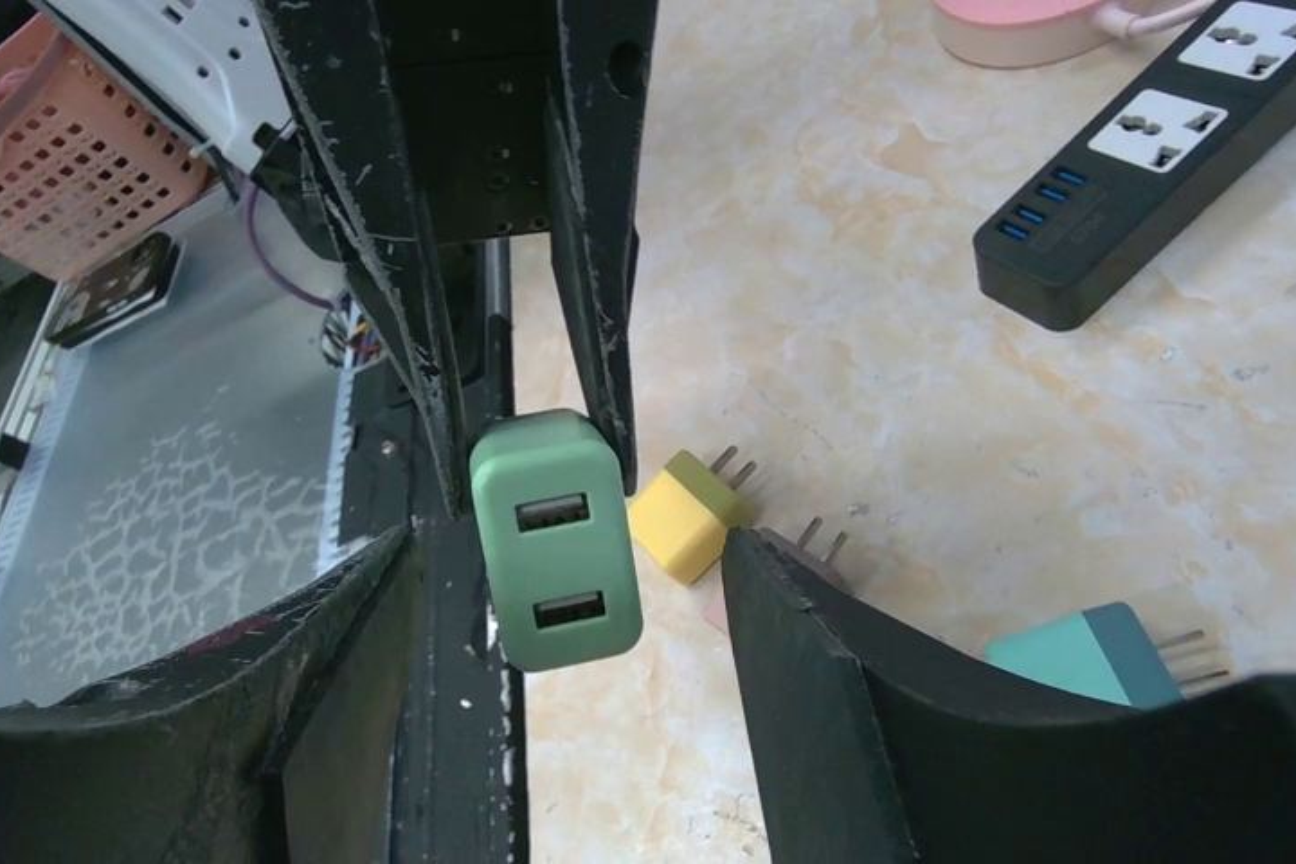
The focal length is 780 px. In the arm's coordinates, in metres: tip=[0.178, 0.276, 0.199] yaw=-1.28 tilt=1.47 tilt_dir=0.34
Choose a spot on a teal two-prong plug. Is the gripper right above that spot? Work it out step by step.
Teal two-prong plug: at (549, 508)
Spot straight below the gripper: (575, 544)
Error right in the picture ≈ 0.004 m
Error up in the picture ≈ -0.002 m
Picture right, in the arm's axes = (cos(yaw), sin(yaw)) = (cos(-1.28), sin(-1.28)) = (0.287, -0.958)
Picture up, in the arm's axes = (-sin(yaw), cos(yaw)) = (0.958, 0.287)
Move = error right × picture right + error up × picture up = 0.004 × (0.287, -0.958) + (-0.002) × (0.958, 0.287) = (-0.001, -0.004) m
Target = tip + move = (0.178, 0.276) + (-0.001, -0.004) = (0.177, 0.272) m
Distance to move = √((-0.001)² + (-0.004)²) = 0.004 m
Lined up (within 0.02 m)? 0.004 < 0.02, so yes
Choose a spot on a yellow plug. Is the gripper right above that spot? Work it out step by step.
Yellow plug: at (688, 504)
Spot straight below the gripper: (575, 544)
Error right in the picture ≈ -0.028 m, ignoring height (the point only appears right of the landing spot because of the viewpoint)
Error up in the picture ≈ 0.094 m
Picture right, in the arm's axes = (cos(yaw), sin(yaw)) = (cos(-1.28), sin(-1.28)) = (0.287, -0.958)
Picture up, in the arm's axes = (-sin(yaw), cos(yaw)) = (0.958, 0.287)
Move = error right × picture right + error up × picture up = -0.028 × (0.287, -0.958) + 0.094 × (0.958, 0.287) = (0.082, 0.054) m
Target = tip + move = (0.178, 0.276) + (0.082, 0.054) = (0.260, 0.330) m
Distance to move = √(0.082² + 0.054²) = 0.098 m
Lined up (within 0.02 m)? 0.098 ≥ 0.02, so no
